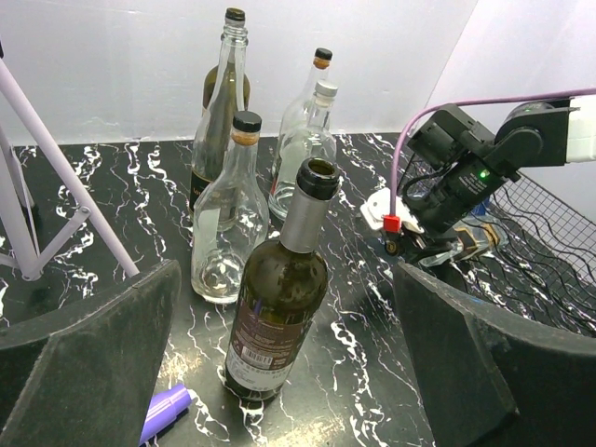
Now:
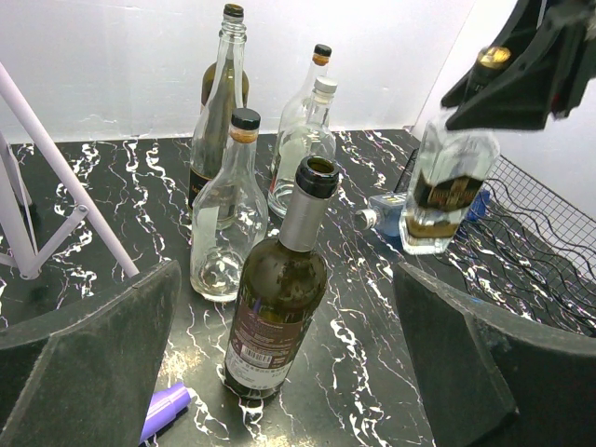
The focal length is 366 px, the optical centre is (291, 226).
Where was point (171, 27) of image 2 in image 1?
[173, 31]
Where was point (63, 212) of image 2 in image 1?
[65, 214]
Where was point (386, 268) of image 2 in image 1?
[387, 271]
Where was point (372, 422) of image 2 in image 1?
[373, 424]
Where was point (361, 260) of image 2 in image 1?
[362, 262]
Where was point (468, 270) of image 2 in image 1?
[469, 273]
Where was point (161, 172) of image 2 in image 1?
[162, 175]
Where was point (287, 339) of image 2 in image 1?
[287, 340]
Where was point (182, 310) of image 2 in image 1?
[182, 312]
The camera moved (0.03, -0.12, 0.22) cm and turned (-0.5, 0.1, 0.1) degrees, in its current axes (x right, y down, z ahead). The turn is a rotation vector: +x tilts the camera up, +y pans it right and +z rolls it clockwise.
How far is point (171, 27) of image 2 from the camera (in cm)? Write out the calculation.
Same point in image 1: (173, 31)
Lens distortion: small
With the camera's turn undone = (173, 31) rotated by (0.5, -0.1, -0.1) degrees = (171, 27)
Shift in x = 171 − 171 = 0 px, too small to triangulate
Depth by eye ≈ 63.9 cm
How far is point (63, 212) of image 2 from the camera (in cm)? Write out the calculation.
Same point in image 1: (65, 214)
Lens distortion: small
With the camera's turn undone = (65, 214) rotated by (0.5, -0.1, -0.1) degrees = (64, 211)
Shift in x = 64 − 63 = 1 px, too small to triangulate
Depth by eye ≈ 54.6 cm
